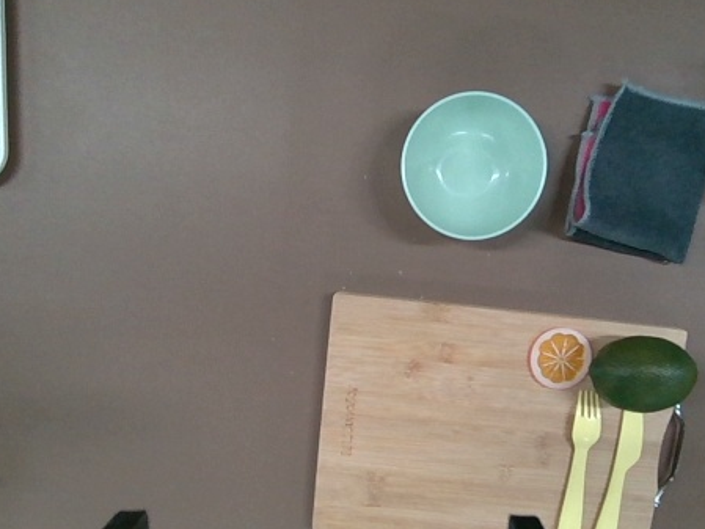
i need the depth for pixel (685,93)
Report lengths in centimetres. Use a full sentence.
Pixel (685,93) is at a depth of 54.0 centimetres.
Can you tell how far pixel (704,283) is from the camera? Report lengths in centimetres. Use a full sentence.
The camera sees pixel (704,283) at a depth of 55.2 centimetres.
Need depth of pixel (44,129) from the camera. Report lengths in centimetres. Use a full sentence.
The distance from the camera to pixel (44,129) is 57.6 centimetres.
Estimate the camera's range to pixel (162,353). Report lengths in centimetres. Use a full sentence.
Measured from the camera, pixel (162,353) is 58.7 centimetres away.
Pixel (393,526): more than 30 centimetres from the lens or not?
Yes
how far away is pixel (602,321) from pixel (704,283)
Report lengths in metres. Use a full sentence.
The distance from pixel (704,283) to pixel (602,321) is 0.104 metres.
